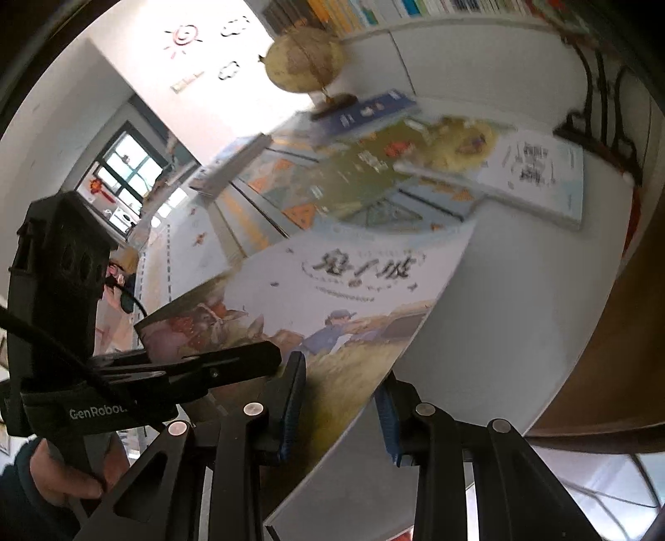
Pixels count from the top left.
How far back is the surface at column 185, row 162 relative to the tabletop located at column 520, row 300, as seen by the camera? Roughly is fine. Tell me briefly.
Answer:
Just about 153 cm.
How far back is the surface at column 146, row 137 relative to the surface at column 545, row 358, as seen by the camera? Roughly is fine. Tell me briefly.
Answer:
Just about 299 cm.
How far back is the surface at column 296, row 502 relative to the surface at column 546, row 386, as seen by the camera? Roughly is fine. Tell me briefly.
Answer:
Just about 3 cm.
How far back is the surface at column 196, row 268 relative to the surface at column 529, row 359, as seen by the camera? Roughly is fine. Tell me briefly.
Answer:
Just about 26 cm.
